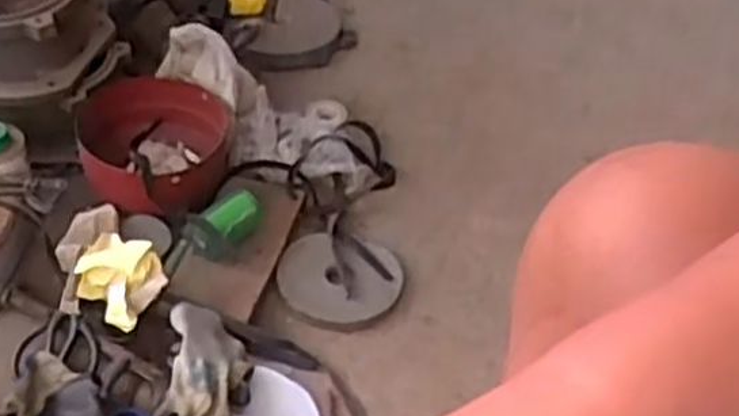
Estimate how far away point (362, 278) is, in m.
1.185
